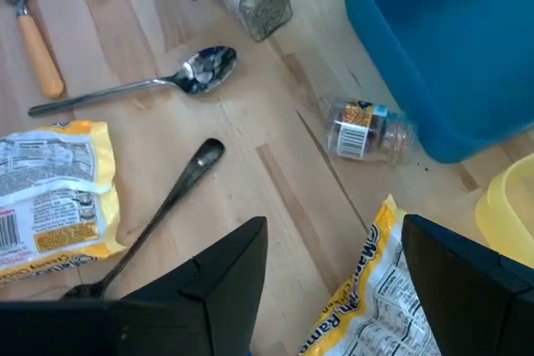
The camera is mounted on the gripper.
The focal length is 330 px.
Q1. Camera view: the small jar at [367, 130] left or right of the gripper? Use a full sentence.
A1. In the photo, the small jar at [367, 130] is found to the right of the gripper.

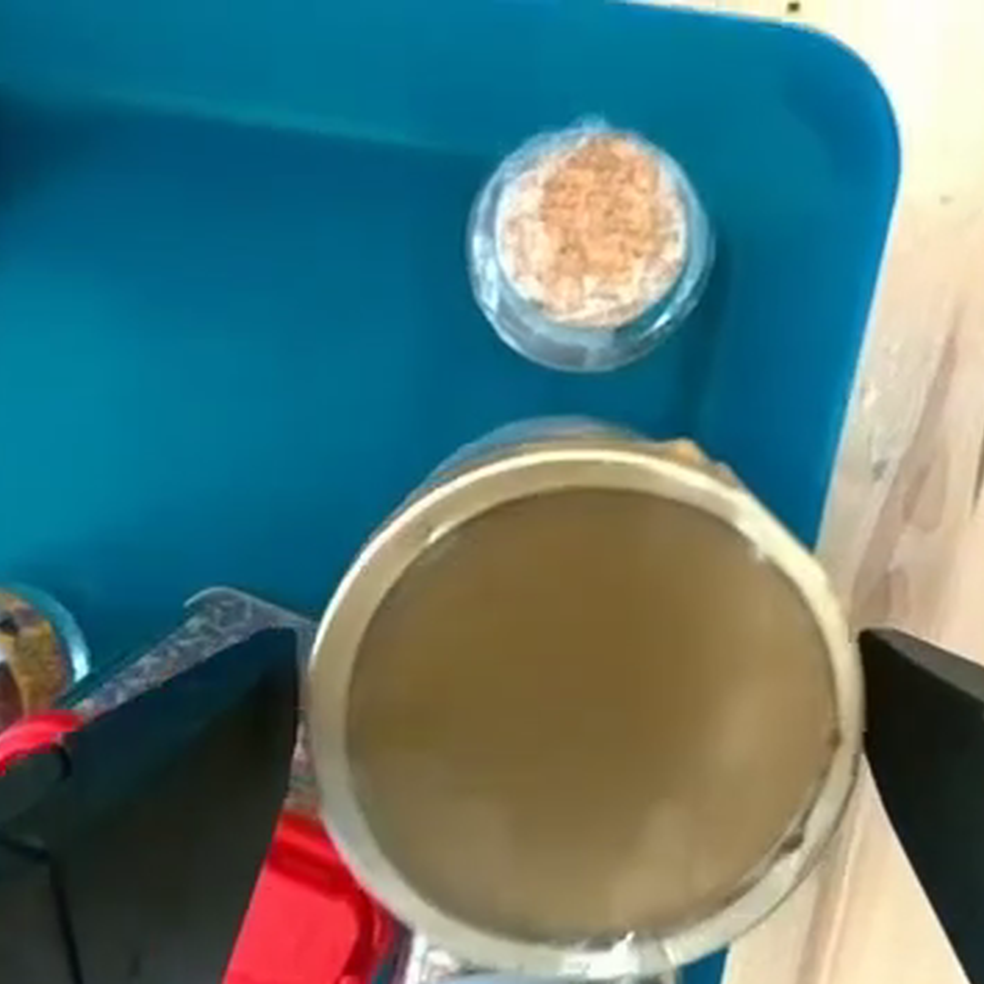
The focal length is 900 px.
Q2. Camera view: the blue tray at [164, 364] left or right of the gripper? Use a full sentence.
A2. In the photo, the blue tray at [164, 364] is found to the left of the gripper.

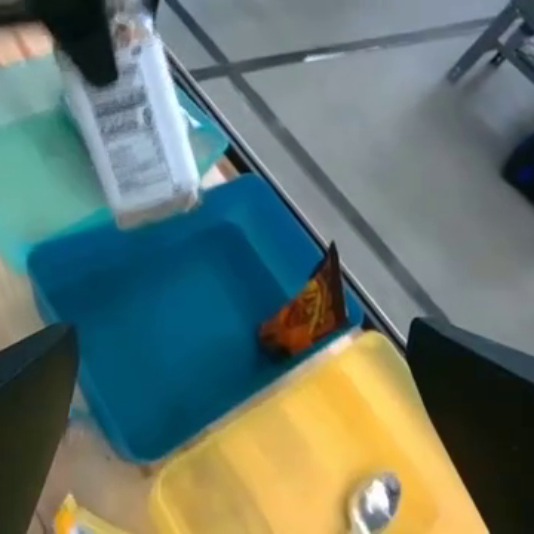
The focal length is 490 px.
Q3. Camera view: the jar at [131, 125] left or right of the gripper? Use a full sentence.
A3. In the photo, the jar at [131, 125] is found to the left of the gripper.

